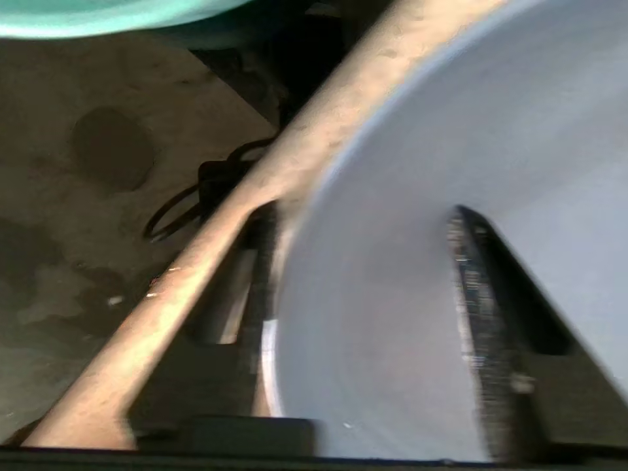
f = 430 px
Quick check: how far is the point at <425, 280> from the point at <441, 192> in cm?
3.1 cm

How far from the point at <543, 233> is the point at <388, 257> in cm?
5.5 cm

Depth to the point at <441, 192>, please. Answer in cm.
14.0 cm

